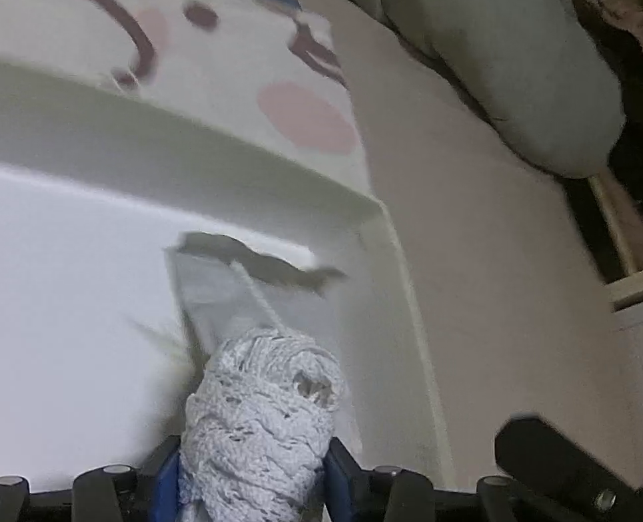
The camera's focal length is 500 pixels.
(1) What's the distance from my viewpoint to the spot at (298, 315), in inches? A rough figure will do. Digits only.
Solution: 9
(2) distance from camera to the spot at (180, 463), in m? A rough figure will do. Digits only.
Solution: 0.12
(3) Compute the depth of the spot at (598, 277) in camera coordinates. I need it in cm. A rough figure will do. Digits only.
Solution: 100
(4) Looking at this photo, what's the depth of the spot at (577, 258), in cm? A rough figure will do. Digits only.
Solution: 93
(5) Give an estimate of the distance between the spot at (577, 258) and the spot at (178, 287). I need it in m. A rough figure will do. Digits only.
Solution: 0.93
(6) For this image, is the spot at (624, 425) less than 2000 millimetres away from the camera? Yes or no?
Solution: yes
